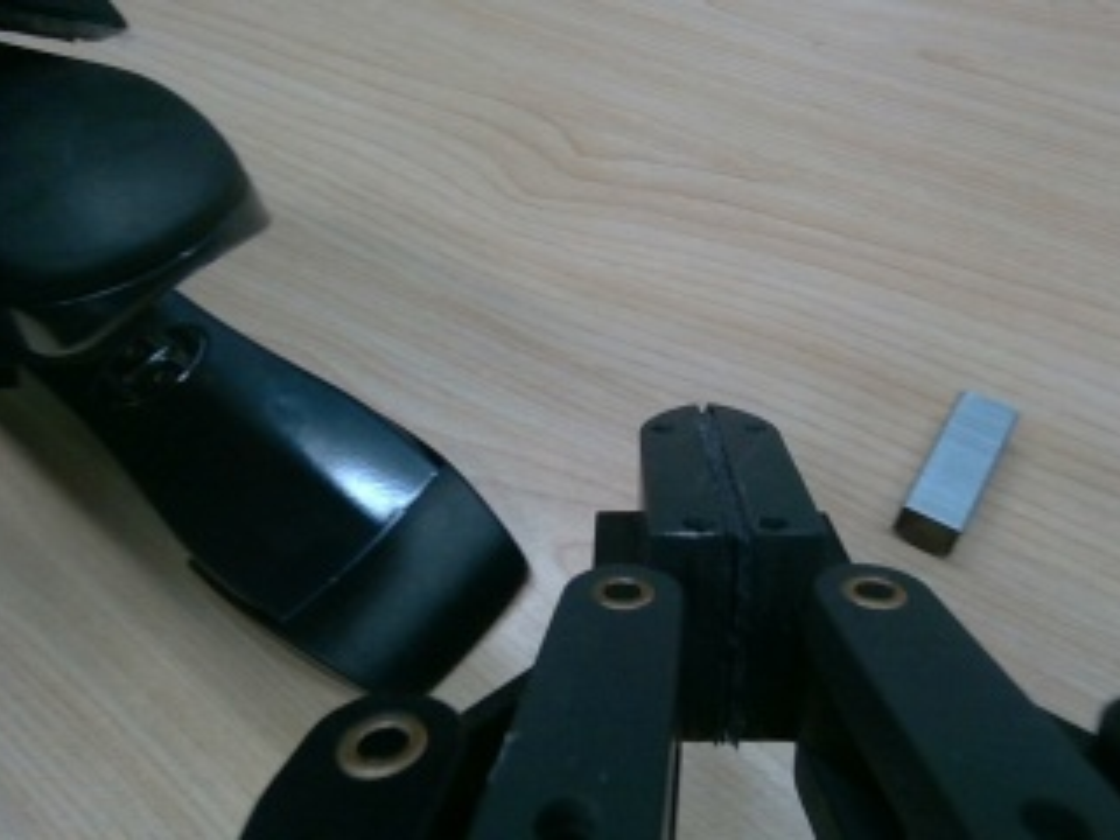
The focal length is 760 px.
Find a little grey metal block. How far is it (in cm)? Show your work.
Location: (964, 460)
Edge pixels: (929, 460), (982, 487)
Size in pixels = sqrt((982 - 929)^2 + (487 - 460)^2) = 59 px
Physical size ≈ 1.2 cm
Depth = focal length * physical size / size in pixels = 760 * 1.2 / 59 = 15.5 cm
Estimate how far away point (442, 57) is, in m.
0.296
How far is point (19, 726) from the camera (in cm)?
14.9
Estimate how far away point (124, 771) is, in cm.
14.3
